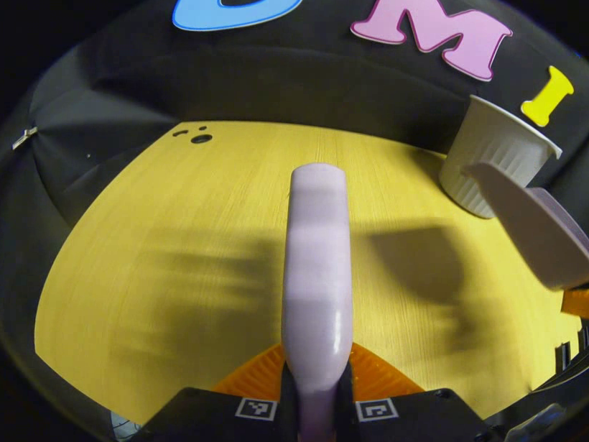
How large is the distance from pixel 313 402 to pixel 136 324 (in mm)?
205

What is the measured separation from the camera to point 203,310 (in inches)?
7.89

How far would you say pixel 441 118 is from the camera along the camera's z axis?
0.439m

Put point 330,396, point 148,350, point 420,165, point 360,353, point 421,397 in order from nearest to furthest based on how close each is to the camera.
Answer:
1. point 421,397
2. point 330,396
3. point 360,353
4. point 148,350
5. point 420,165

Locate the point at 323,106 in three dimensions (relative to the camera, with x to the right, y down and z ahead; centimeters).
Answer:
(6.3, -31.6, 49.1)

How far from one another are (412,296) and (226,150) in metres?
0.423

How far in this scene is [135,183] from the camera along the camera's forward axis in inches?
13.46

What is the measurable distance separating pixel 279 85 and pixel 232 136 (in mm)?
174

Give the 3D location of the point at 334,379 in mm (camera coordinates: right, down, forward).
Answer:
(17, 83, 82)

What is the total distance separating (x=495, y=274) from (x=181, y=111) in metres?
0.806

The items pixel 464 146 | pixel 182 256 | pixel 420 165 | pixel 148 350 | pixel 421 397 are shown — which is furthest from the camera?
pixel 420 165

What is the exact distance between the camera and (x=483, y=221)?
1.125 ft

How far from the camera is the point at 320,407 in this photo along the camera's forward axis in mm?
74

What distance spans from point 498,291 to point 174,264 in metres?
0.447

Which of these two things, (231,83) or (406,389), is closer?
(406,389)

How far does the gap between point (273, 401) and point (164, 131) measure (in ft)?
2.309

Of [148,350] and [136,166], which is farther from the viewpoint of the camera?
[136,166]

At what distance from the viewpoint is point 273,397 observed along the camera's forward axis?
67 millimetres

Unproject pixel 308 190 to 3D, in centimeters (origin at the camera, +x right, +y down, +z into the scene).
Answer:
(0.8, -2.0, 13.5)

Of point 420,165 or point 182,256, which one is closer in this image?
point 182,256

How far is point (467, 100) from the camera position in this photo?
1.178ft

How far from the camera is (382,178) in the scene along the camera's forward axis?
0.393 m

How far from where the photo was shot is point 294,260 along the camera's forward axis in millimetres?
113
